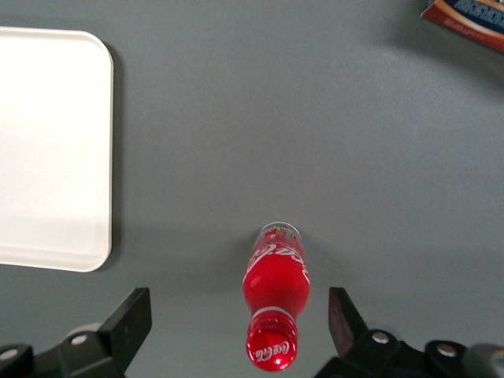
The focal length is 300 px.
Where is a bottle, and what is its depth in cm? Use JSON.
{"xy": [276, 276], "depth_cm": 21.6}
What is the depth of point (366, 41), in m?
0.31
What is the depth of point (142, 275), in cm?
35.9
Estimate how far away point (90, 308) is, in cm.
36.9
